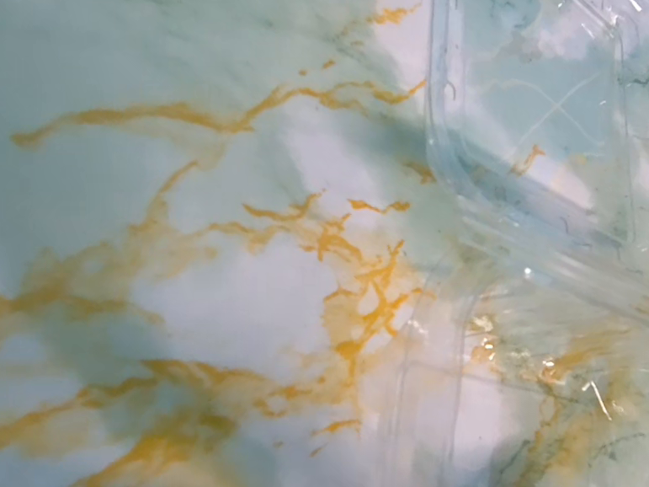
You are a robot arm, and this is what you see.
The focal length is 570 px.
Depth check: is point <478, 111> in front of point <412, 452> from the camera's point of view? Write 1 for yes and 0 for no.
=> 0
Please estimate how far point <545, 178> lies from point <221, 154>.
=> 3.4 inches
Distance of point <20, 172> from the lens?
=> 3.3 inches
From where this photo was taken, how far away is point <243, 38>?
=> 4.2 inches
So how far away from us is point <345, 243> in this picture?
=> 4.3 inches
